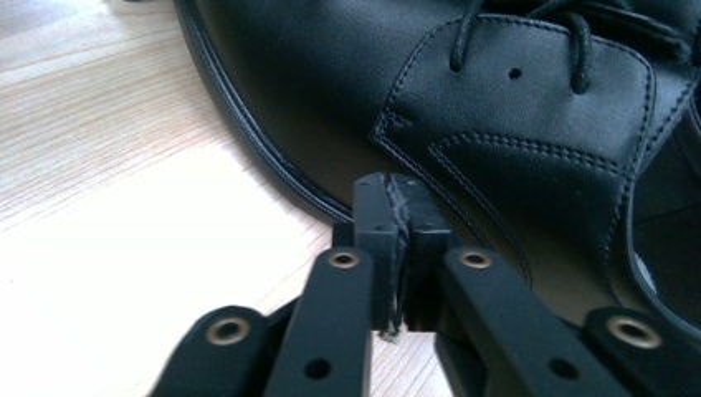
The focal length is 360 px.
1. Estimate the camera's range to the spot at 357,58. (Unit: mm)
108 mm
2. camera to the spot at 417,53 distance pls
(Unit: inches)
3.9 in
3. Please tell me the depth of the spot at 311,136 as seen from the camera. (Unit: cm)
12.7 cm
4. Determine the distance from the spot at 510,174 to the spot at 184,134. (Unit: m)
0.132 m
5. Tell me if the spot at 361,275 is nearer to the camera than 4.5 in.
yes
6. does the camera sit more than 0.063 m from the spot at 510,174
yes
